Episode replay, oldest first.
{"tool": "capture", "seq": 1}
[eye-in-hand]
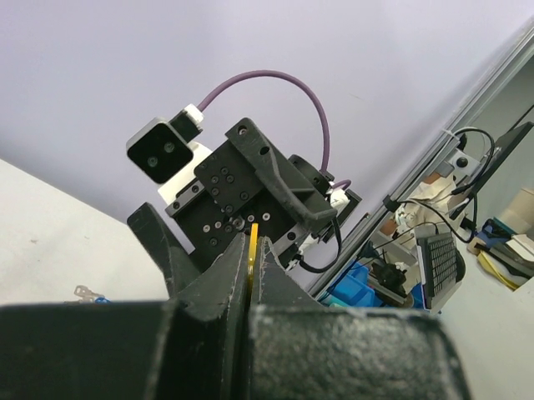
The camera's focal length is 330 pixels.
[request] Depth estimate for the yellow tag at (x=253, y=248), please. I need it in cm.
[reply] 12.2cm.
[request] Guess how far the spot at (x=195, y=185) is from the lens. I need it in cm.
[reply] 25.8cm.
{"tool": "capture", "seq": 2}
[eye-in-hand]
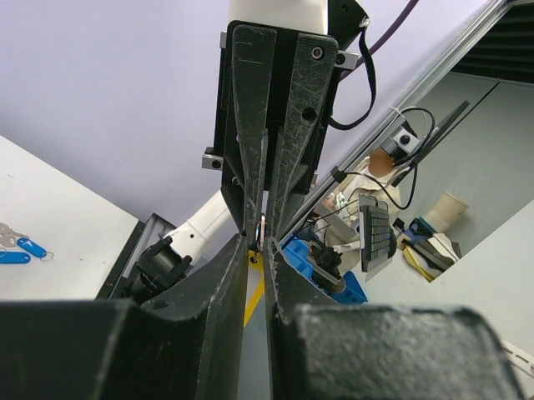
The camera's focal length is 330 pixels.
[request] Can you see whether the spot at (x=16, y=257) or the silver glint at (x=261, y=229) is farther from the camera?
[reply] The spot at (x=16, y=257).
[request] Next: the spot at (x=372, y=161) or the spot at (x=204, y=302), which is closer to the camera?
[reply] The spot at (x=204, y=302).
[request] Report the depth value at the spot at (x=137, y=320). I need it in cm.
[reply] 3.8cm.
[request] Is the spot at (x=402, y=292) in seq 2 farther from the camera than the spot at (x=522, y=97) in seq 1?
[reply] Nope.
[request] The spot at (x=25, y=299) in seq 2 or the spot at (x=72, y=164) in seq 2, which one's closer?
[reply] The spot at (x=25, y=299) in seq 2.
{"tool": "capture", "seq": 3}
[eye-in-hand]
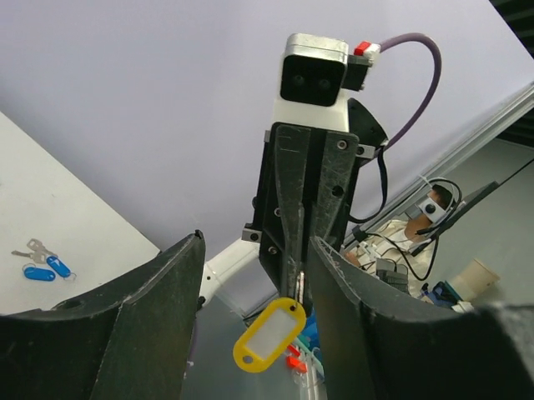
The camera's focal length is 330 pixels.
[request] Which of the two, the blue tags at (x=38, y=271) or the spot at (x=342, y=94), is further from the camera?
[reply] The blue tags at (x=38, y=271).
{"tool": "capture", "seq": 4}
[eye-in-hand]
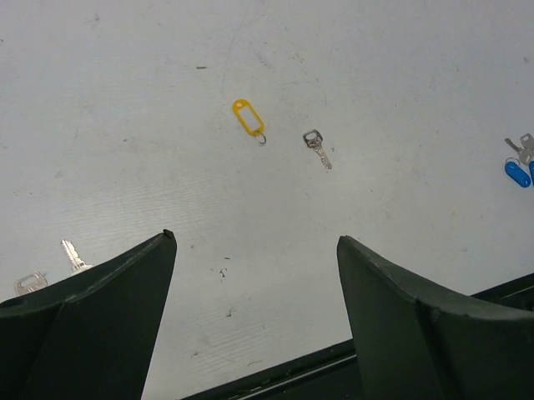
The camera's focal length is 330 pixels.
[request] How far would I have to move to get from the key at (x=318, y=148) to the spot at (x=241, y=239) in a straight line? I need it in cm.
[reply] 14.7cm.
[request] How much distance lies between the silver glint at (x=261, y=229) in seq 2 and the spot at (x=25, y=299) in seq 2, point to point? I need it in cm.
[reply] 48.3cm.
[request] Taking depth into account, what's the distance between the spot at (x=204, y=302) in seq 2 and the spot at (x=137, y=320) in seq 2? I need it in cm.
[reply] 3.9cm.
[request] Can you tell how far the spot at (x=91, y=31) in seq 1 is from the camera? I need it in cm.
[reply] 68.9cm.
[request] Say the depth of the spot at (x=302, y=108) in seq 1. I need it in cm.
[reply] 72.8cm.
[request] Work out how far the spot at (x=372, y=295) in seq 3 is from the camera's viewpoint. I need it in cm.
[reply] 8.0cm.
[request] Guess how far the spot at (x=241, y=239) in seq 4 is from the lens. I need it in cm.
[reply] 35.8cm.
